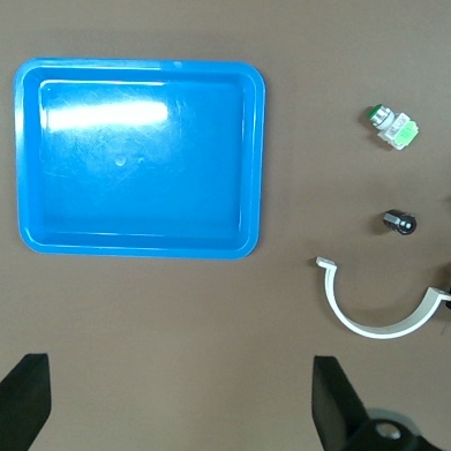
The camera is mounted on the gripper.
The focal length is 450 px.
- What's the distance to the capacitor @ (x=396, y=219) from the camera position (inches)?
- The capacitor @ (x=396, y=219) sits about 23.5 inches away.
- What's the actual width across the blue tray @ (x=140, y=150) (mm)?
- Maybe 334 millimetres.
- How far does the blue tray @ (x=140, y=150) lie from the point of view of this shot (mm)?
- I'd say 628 millimetres.
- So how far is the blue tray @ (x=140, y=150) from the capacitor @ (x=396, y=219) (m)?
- Around 0.362 metres, point to point.
